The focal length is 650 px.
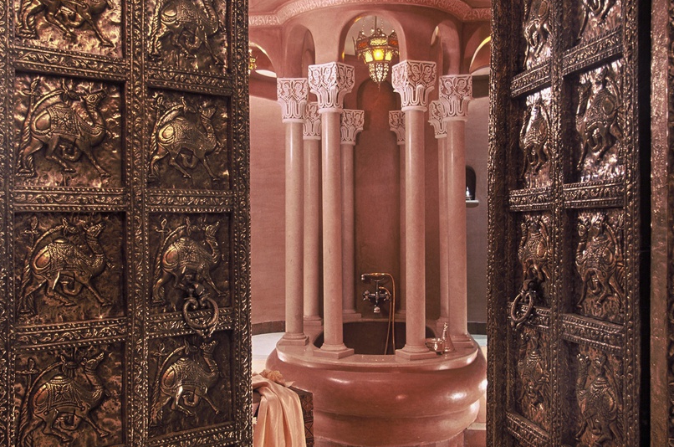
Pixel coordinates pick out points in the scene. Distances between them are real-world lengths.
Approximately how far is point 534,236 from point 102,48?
1.38 m

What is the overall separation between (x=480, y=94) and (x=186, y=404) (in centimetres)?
809

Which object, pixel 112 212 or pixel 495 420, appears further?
pixel 495 420

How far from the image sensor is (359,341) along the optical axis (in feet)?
25.0

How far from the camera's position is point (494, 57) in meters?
2.15

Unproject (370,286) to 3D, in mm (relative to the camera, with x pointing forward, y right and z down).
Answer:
(8197, 428, 800)

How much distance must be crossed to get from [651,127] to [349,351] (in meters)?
4.41

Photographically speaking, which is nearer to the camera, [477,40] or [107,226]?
[107,226]

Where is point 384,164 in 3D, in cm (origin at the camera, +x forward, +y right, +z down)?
(844, 61, -77)

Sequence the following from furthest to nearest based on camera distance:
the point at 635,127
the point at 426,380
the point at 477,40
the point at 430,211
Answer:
the point at 430,211
the point at 477,40
the point at 426,380
the point at 635,127

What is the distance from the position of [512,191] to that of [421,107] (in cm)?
389

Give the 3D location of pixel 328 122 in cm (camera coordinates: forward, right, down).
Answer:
(600, -8, -93)

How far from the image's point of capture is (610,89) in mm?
1733

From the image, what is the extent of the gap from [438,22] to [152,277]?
4.94m

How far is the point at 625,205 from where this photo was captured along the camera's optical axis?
63.4 inches

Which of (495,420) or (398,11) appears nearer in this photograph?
(495,420)

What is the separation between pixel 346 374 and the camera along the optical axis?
5285 millimetres

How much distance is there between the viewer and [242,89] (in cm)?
195

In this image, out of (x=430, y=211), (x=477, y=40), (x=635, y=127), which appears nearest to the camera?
(x=635, y=127)

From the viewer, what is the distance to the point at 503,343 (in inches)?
85.4

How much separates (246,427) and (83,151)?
36.7 inches

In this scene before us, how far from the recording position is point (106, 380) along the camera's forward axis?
5.70 feet

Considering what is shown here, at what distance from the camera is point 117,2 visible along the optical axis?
1762 millimetres
